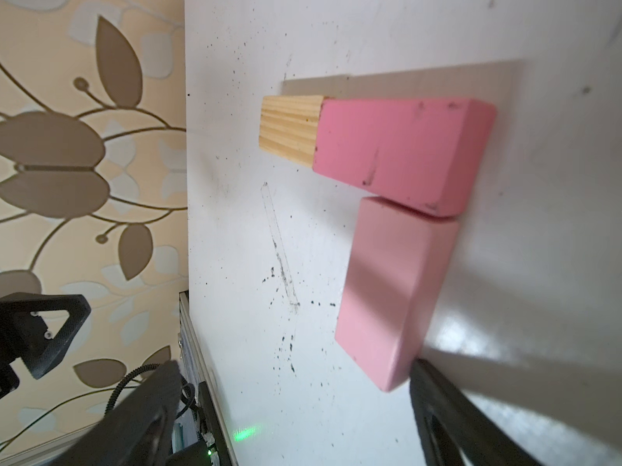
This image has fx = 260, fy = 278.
point x=9, y=449 distance from viewpoint - 48.8 centimeters
front-most of point x=360, y=308, point x=58, y=144 - point x=360, y=308
farther from camera (point x=337, y=235 vs point x=352, y=284) - point x=337, y=235
